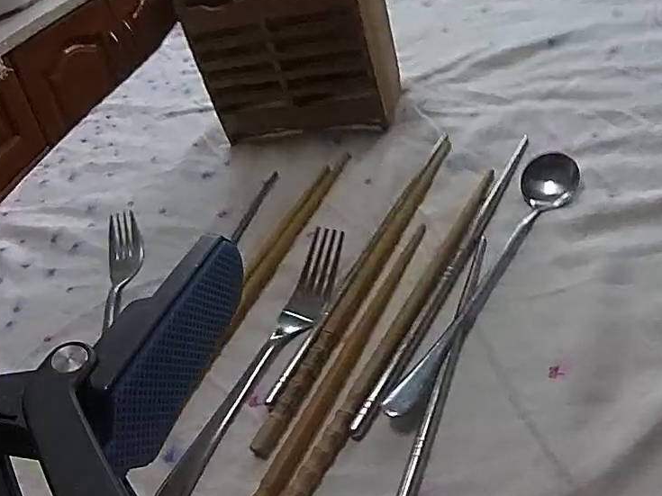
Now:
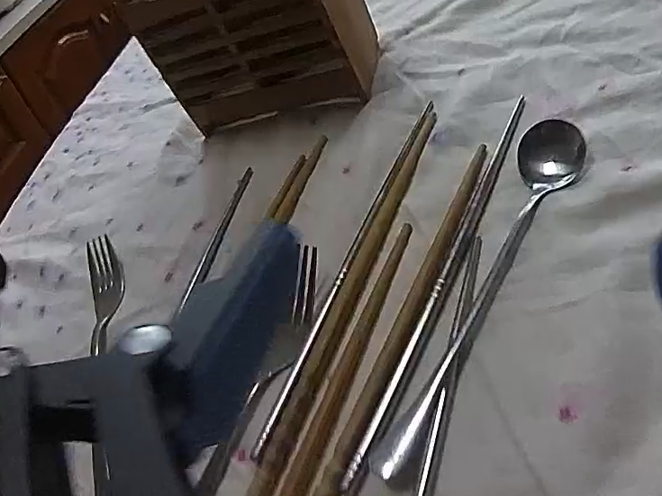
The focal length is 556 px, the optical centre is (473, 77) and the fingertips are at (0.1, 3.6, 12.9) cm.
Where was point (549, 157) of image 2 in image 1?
[549, 178]
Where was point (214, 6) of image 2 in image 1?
[267, 25]
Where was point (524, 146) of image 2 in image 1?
[528, 171]
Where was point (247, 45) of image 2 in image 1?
[289, 65]
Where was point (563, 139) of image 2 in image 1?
[561, 167]
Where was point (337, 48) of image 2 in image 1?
[370, 78]
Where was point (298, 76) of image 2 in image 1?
[330, 99]
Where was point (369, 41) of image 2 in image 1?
[394, 81]
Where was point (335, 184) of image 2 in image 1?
[357, 191]
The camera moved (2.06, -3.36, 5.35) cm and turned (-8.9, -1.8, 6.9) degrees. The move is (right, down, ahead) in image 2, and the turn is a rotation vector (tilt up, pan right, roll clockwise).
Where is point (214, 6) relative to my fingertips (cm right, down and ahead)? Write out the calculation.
Match in image 1: (267, 25)
Lens distortion: too large to triangulate
Estimated depth: about 31.9 cm
Right of the camera: about -16.2 cm
Down from the camera: about -4.4 cm
From the fingertips = (right, down, depth) - fingertips = (-16.2, -4.4, 31.9) - (0.1, 3.6, 12.9) = (-16.3, -8.0, 19.0) cm
Between the fingers? no
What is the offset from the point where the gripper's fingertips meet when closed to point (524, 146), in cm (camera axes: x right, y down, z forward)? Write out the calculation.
Match in image 1: (528, 171)
Lens distortion: small
Without the rotation = (528, 171) rotated by (8.9, 1.8, -6.9) degrees = (551, 76)
Parallax in y = 76 - 146 = -70 px
Pixels from centre = 76 - 77 = -1 px
Depth = (focal length * move down - pixels from centre * move ahead) / parallax = (556 * (-3.36) - (-1) * 5.35) / (-70) = (-1868.16 - (-5.35)) / (-70) = -1862.81 / (-70) = 26.6 cm
Right of the camera = (x - centre x) * depth / focal length = (524 - 473) * 26.6 / 556 = 2.4 cm
Down from the camera = (y - centre y) * depth / focal length = (146 - 77) * 26.6 / 556 = 3.3 cm
From the fingertips = (right, down, depth) - fingertips = (2.4, 3.3, 26.6) - (0.1, 3.6, 12.9) = (2.3, -0.3, 13.7) cm
Between the fingers? no
